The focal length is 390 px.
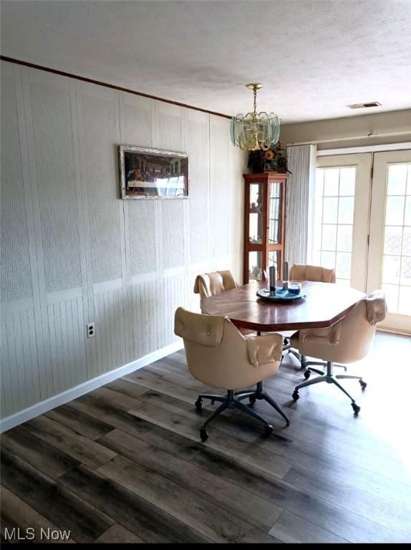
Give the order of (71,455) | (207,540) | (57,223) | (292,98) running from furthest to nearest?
(292,98) → (57,223) → (71,455) → (207,540)

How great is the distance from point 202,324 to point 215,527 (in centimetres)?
106

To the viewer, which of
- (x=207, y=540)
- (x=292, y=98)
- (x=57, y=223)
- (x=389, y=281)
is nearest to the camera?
(x=207, y=540)

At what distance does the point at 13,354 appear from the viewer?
9.07 feet

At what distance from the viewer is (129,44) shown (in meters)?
2.32

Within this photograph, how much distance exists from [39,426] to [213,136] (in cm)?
338

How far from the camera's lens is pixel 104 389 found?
3387mm

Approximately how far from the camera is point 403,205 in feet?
14.7

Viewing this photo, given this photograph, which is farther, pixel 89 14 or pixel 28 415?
pixel 28 415

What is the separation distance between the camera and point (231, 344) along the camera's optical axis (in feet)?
8.02

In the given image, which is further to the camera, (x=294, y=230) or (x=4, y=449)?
(x=294, y=230)

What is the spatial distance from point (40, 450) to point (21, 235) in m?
1.44

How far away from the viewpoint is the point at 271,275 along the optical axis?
3248 mm

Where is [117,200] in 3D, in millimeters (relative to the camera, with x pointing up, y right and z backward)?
(639, -763, -3404)

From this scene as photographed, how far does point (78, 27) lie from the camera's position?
2102 millimetres

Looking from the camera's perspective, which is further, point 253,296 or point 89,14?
point 253,296

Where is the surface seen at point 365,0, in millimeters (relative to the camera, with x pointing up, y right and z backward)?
(1278, 745, -1837)

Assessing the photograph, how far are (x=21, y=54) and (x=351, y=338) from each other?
9.58ft

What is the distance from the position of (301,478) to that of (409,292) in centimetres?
307

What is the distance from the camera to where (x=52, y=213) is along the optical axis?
115 inches

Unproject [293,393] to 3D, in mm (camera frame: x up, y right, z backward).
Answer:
(-964, 713, -3209)

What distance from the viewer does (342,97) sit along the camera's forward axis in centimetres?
371

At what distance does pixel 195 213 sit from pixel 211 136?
913 mm
